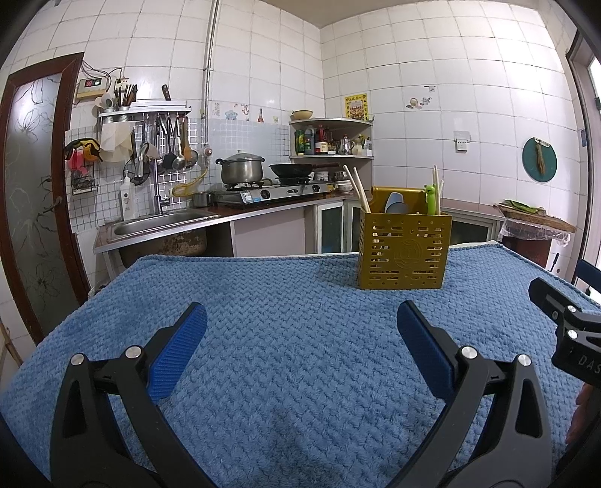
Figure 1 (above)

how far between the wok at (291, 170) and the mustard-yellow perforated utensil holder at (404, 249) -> 127.2 centimetres
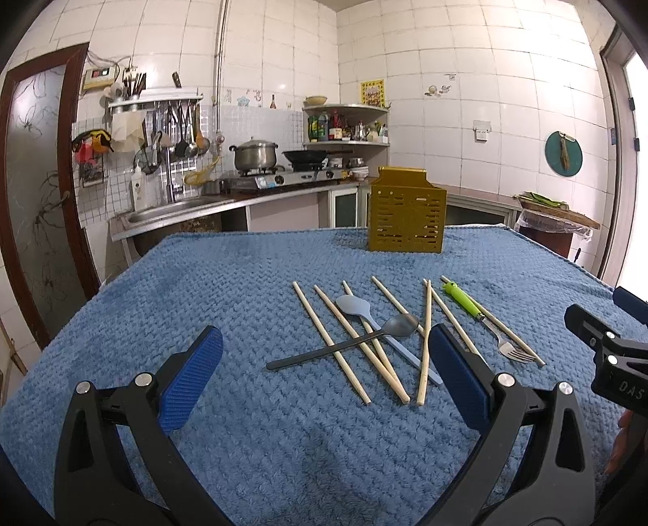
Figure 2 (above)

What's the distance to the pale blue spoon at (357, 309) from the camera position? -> 28.7 centimetres
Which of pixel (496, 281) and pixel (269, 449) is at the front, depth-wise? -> Pixel (269, 449)
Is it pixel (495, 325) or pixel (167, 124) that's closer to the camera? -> Pixel (495, 325)
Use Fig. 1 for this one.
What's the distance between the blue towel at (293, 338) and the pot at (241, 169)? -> 111.5 centimetres
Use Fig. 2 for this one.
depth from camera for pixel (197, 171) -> 133.8 centimetres
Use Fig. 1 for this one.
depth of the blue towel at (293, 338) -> 26.6 centimetres
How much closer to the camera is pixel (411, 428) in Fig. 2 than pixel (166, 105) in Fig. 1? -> 91.0 centimetres
